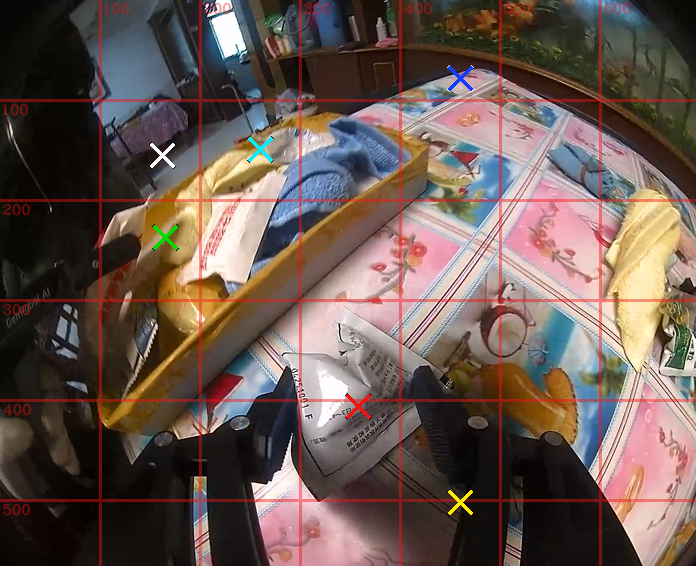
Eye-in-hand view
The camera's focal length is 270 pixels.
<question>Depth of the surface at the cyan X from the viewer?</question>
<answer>216mm</answer>
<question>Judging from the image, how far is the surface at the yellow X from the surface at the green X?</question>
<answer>262mm</answer>
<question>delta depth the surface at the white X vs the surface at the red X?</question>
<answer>2527mm</answer>
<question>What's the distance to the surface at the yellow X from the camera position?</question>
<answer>91mm</answer>
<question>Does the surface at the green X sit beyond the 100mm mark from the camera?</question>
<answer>yes</answer>
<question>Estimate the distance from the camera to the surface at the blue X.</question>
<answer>359mm</answer>
